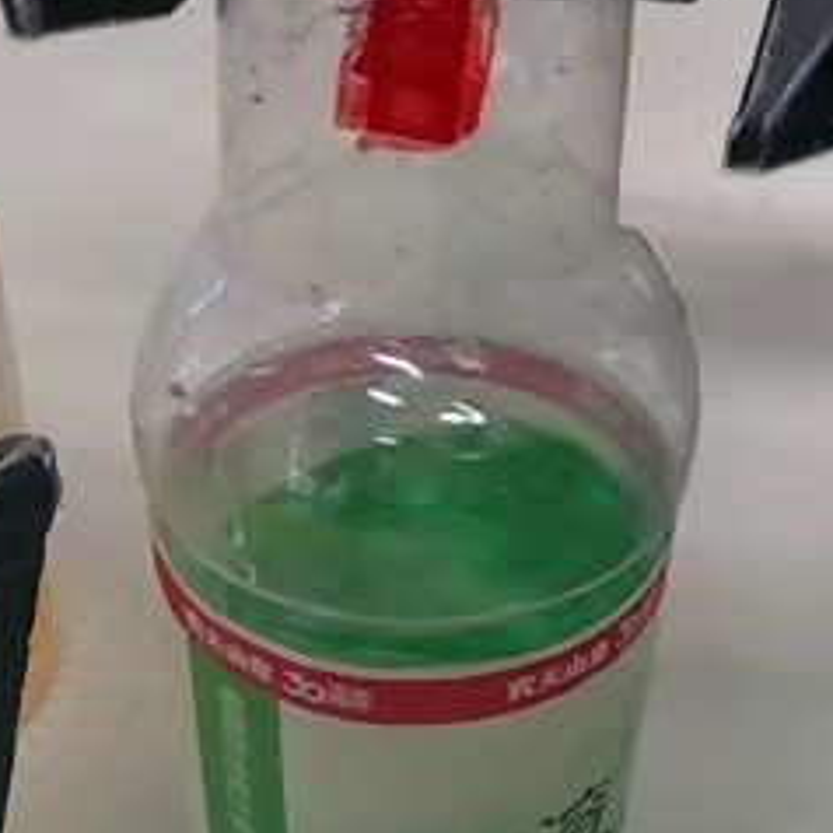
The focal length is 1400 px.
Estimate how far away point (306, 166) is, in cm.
13.3
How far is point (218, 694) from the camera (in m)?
0.160
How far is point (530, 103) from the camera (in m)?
0.125
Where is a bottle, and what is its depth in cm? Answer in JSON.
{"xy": [414, 404], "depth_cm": 14.1}
